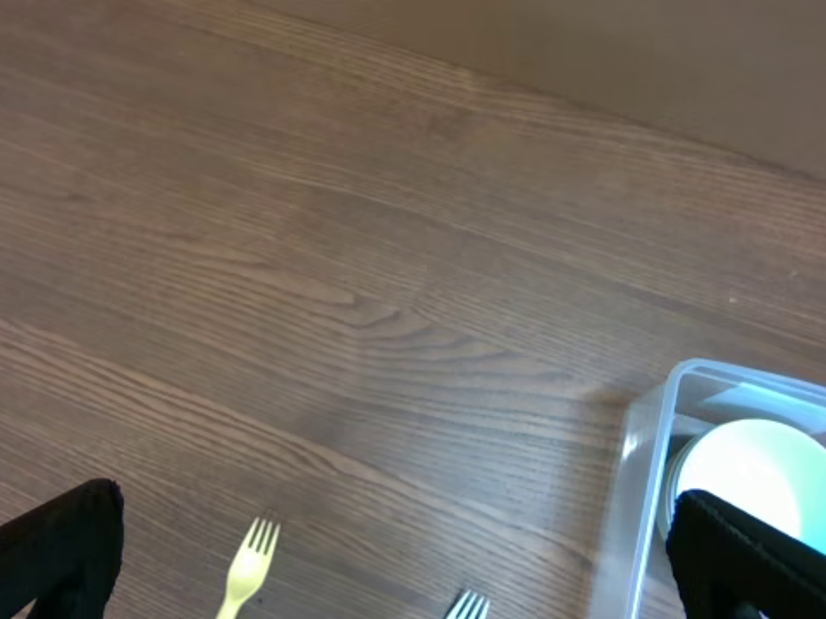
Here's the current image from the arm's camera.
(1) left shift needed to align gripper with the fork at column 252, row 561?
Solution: Yes.
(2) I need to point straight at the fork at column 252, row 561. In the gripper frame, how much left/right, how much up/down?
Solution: Left by 10.7 cm; down by 26.4 cm.
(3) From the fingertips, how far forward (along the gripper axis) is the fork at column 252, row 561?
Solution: Around 20.7 cm.
